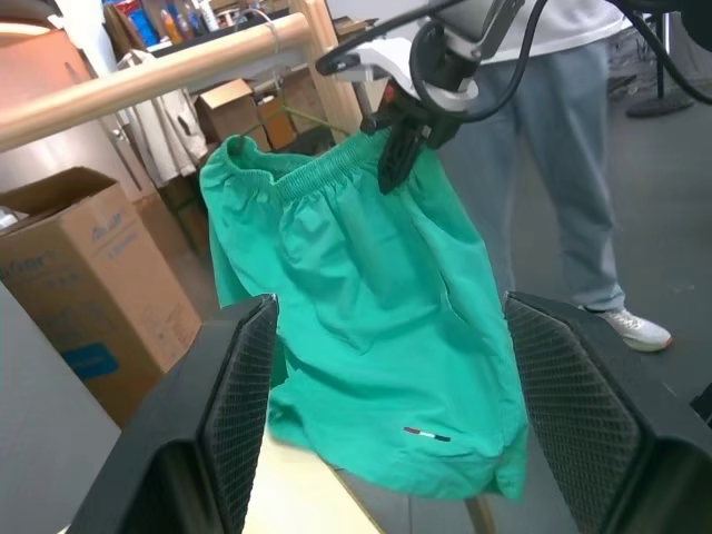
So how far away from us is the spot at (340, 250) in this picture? roughly 0.441m
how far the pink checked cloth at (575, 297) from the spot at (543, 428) not in this picture
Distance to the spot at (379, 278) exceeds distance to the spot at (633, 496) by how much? roughly 0.372m
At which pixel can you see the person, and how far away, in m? (557, 145), 1.041m
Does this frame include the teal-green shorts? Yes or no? yes
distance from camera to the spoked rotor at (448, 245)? no spoked rotor in this image
